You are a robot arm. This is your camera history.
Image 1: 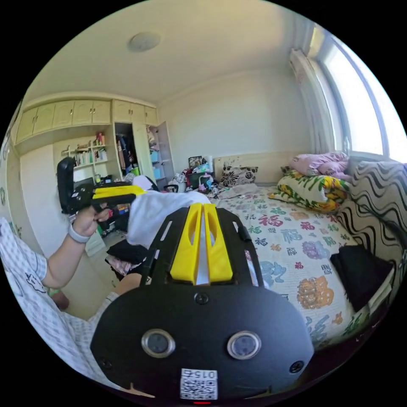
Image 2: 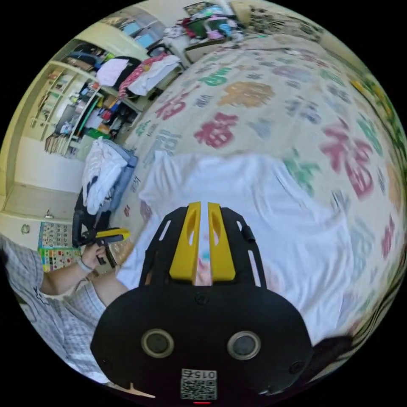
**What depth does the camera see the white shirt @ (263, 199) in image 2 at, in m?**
0.22 m

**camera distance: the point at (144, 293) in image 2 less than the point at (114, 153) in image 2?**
Yes

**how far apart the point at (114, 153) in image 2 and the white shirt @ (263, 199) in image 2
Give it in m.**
0.48 m

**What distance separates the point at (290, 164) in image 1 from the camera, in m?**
1.41 m

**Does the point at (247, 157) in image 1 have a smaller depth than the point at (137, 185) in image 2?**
No

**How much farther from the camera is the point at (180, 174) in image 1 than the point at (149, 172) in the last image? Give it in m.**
1.90 m

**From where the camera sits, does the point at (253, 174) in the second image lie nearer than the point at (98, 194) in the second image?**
Yes

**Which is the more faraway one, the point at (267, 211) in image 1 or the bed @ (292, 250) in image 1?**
The point at (267, 211) in image 1

